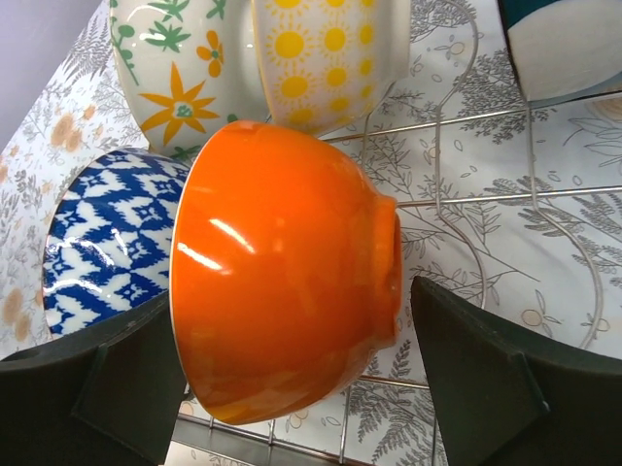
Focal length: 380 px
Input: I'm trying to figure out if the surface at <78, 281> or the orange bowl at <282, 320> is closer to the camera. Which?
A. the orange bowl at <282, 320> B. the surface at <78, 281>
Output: A. the orange bowl at <282, 320>
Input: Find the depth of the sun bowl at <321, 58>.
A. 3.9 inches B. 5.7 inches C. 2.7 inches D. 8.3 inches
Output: B. 5.7 inches
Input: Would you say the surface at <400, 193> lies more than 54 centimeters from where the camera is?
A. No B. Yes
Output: A. No
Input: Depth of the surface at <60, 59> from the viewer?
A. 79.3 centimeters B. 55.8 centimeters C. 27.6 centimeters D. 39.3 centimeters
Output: B. 55.8 centimeters
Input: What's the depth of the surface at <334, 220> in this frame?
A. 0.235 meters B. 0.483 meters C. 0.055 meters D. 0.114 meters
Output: D. 0.114 meters
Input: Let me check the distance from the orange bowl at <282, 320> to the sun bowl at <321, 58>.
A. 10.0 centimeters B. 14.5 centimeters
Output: A. 10.0 centimeters
